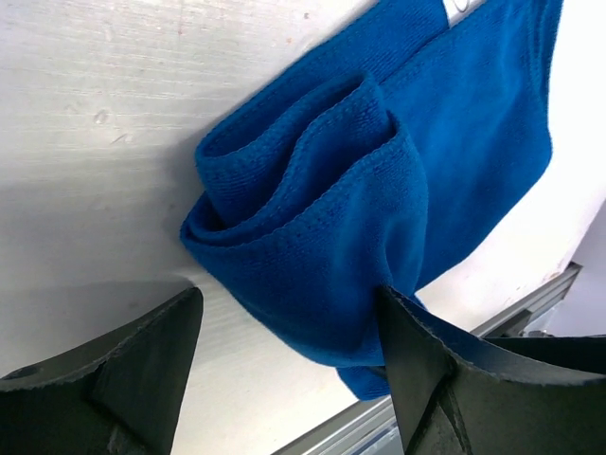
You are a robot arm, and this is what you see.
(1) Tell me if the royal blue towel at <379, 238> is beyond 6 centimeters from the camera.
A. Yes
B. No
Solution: A. Yes
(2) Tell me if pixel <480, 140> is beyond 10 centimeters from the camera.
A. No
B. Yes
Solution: B. Yes
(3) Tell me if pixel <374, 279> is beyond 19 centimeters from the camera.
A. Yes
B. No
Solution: B. No
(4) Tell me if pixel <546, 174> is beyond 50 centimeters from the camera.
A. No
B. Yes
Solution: A. No
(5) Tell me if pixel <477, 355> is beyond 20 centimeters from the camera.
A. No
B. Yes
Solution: A. No
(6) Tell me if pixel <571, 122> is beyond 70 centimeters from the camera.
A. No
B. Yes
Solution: A. No
